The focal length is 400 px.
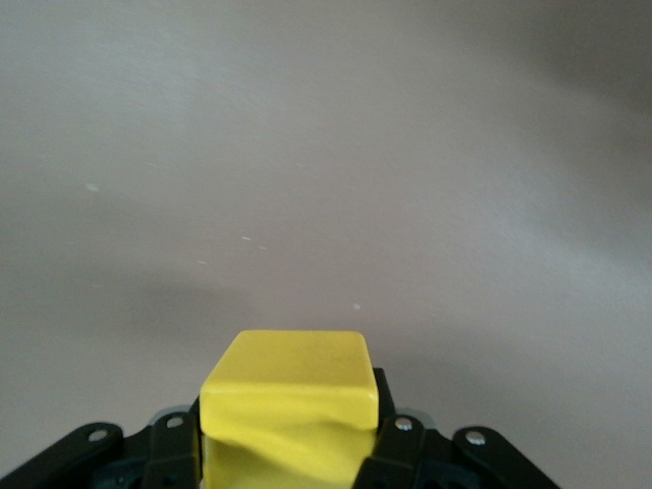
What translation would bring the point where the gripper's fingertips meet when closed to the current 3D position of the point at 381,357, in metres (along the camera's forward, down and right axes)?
(0.117, 0.019, 0.049)

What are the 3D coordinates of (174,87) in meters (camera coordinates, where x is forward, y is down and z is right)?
(0.261, -0.106, -0.103)

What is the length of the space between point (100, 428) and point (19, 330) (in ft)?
0.73

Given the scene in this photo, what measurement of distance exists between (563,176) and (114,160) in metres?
0.31

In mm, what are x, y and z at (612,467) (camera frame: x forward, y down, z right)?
(293, 165, 213)

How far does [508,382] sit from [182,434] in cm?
25.0

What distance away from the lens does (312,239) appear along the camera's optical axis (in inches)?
10.72

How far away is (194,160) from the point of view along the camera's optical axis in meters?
0.27

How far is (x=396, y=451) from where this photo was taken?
10.1 centimetres

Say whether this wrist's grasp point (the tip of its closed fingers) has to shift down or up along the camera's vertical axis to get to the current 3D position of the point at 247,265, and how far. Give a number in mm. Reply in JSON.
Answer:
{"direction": "up", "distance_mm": 46}

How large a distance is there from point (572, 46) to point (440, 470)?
287 millimetres

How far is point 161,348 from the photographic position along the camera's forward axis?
10.90 inches

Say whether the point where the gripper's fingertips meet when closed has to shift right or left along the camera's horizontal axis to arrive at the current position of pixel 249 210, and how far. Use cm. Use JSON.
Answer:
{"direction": "left", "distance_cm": 4.3}

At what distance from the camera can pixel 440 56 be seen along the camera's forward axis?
26.4 cm

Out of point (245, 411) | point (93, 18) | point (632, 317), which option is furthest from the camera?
point (632, 317)

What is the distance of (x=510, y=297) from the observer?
11.00 inches

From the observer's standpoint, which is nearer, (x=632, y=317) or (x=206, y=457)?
(x=206, y=457)

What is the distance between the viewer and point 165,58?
0.851ft

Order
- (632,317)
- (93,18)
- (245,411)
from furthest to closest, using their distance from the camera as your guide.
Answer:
(632,317) > (93,18) > (245,411)

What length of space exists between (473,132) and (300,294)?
0.535 feet

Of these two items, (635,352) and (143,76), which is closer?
(143,76)

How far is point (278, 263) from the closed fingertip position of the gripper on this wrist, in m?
0.12

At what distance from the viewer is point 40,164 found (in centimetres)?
26.4

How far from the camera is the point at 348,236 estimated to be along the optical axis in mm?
273

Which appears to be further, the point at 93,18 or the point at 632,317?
the point at 632,317

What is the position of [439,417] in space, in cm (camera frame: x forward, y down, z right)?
(28.6, 12.5, 8.1)

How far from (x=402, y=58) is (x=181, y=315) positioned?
0.761 feet
